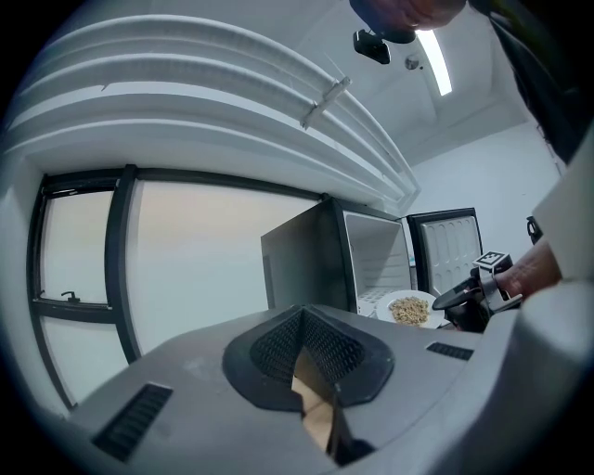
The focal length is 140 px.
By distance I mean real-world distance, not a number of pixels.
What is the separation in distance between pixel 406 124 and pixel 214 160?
296.4 cm

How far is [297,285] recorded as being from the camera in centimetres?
30.9

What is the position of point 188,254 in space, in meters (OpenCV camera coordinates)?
(-0.667, 0.106, 0.717)

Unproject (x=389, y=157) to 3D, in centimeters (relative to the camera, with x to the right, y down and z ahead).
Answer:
(99.4, -88.7, 127.6)

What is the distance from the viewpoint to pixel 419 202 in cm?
209.6

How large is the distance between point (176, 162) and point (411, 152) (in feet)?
11.222

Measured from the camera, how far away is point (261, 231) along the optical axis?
103.0 centimetres

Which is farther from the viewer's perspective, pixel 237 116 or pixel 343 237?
pixel 237 116

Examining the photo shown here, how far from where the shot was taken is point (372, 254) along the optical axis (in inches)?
21.32

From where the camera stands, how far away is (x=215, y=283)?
0.768m

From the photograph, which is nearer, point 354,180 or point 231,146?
point 231,146

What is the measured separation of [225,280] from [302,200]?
969 millimetres

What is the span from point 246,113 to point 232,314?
1.257 metres

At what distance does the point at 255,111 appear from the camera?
0.671 m

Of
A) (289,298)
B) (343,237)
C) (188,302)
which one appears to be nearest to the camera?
(343,237)

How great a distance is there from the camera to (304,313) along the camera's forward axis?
0.329ft

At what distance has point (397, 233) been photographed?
1.514 feet

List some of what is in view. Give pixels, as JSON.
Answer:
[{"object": "grain plate", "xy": [408, 308]}]
